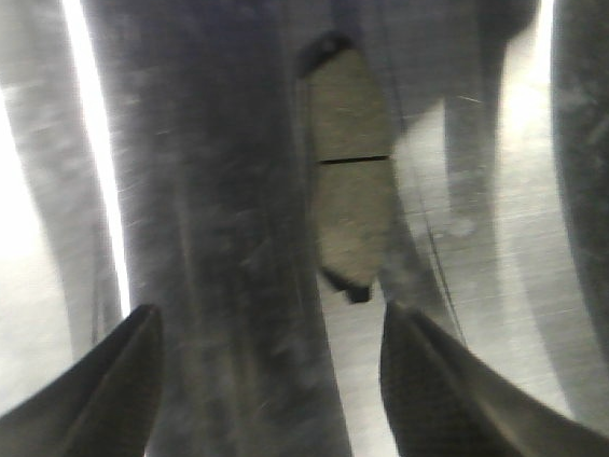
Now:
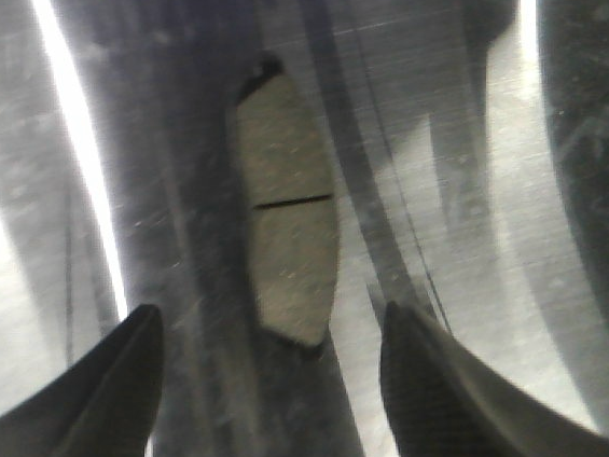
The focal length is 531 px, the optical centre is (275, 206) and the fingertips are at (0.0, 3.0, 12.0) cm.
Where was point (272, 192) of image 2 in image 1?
[338, 150]
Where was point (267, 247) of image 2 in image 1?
[330, 197]
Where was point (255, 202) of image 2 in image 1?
[322, 157]
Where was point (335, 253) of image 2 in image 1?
[390, 207]
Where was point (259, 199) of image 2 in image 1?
[325, 155]
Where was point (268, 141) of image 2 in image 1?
[337, 105]
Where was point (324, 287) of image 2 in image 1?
[379, 235]
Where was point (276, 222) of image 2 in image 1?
[339, 176]
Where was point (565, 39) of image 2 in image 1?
[599, 37]
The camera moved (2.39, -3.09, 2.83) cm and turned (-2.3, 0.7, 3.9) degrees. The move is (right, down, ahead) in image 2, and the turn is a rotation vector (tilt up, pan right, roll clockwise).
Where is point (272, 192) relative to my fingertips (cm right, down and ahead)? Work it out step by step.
Same point in image 1: (338, 150)
Lens distortion: small
With the camera's turn undone = (338, 150) rotated by (2.3, -0.7, -3.9) degrees = (327, 124)
Disparity in y = 124 - 192 = -68 px
Pixels from centre = 124 - 206 = -82 px
Depth = (focal length × move down - pixels from centre × move ahead) / disparity = (531 × (-3.09) - (-82) × 2.83) / (-68) = (-1640.79 - (-232.06)) / (-68) = -1408.73 / (-68) = 20.7 cm
Right of the camera = (x - centre x) × depth / focal length = (272 - 275) × 20.7 / 531 = -0.1 cm
Down from the camera = (y - centre y) × depth / focal length = (192 - 206) × 20.7 / 531 = -0.5 cm
From the fingertips = (right, down, depth) - fingertips = (-0.1, -0.5, 20.7) - (0.0, 3.0, 12.0) = (-0.1, -3.5, 8.7) cm
Between the fingers? no
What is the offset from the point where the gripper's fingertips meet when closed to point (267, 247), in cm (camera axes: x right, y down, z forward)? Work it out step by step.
Same point in image 1: (330, 197)
Lens distortion: small
With the camera's turn undone = (330, 197) rotated by (2.3, -0.7, -3.9) degrees = (322, 172)
Disparity in y = 172 - 247 = -75 px
Pixels from centre = 172 - 206 = -34 px
Depth = (focal length × move down - pixels from centre × move ahead) / disparity = (531 × (-3.09) - (-34) × 2.83) / (-75) = (-1640.79 - (-96.22)) / (-75) = -1544.57 / (-75) = 20.6 cm
Right of the camera = (x - centre x) × depth / focal length = (267 - 275) × 20.6 / 531 = -0.3 cm
Down from the camera = (y - centre y) × depth / focal length = (247 - 206) × 20.6 / 531 = 1.6 cm
From the fingertips = (right, down, depth) - fingertips = (-0.3, 1.6, 20.6) - (0.0, 3.0, 12.0) = (-0.3, -1.4, 8.6) cm
Between the fingers? no
